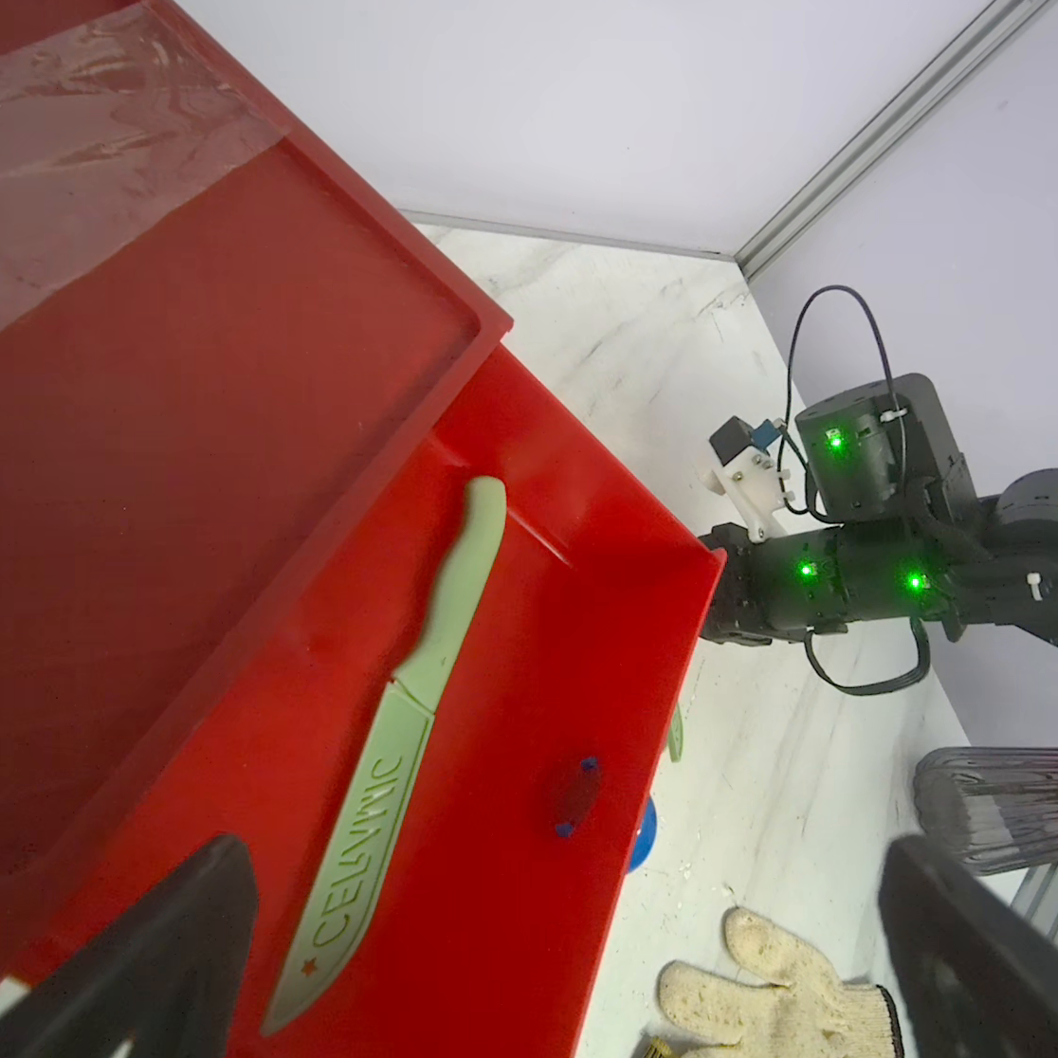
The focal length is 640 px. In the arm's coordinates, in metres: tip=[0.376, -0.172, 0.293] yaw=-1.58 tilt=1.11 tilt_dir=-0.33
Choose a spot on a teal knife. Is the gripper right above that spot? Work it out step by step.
Teal knife: at (354, 867)
Where the gripper would land: (346, 901)
Offset right in the image ≈ 0.001 m
Offset up in the image ≈ 0.008 m
Image right, in the arm's axes = (cos(yaw), sin(yaw)) = (cos(-1.58), sin(-1.58)) = (-0.009, -1.000)
Image up, in the arm's axes = (-sin(yaw), cos(yaw)) = (1.000, -0.009)
Move = offset right × image right + offset up × image up = 0.001 × (-0.009, -1.000) + 0.008 × (1.000, -0.009) = (0.008, -0.001) m
Target = tip + move = (0.376, -0.172) + (0.008, -0.001) = (0.384, -0.173) m
Length of the move = √(0.008² + (-0.001)²) = 0.008 m
Lined up (within 0.02 m)? 0.008 < 0.02, so yes
